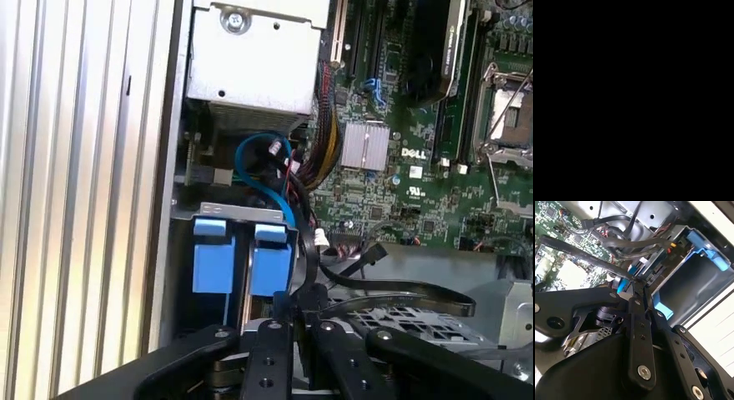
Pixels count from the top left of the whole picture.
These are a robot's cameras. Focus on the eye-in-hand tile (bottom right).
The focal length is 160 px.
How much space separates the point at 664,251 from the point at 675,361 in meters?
0.115

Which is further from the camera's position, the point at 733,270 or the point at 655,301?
the point at 655,301

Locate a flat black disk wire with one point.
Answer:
(580, 252)

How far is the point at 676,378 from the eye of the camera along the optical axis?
7.0 centimetres

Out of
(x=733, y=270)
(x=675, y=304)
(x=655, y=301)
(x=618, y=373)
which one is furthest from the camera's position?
(x=675, y=304)

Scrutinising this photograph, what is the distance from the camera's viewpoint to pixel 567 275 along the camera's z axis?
309 millimetres

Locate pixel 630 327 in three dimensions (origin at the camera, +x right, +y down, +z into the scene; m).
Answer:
(-0.002, 0.014, 0.086)

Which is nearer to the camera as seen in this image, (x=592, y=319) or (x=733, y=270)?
(x=592, y=319)

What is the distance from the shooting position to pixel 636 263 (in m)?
0.223

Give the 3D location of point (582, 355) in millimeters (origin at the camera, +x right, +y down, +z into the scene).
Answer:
(-21, 22, 66)

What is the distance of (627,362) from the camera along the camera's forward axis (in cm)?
6.6

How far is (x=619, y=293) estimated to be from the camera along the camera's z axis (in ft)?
0.410

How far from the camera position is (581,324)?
0.324 feet

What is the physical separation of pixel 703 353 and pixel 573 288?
0.283m

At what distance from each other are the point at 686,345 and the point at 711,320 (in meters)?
0.292

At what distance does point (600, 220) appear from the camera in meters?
0.253

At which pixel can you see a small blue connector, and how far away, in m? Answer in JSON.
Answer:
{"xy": [621, 285], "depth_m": 0.216}

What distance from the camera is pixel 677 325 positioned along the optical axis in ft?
0.380
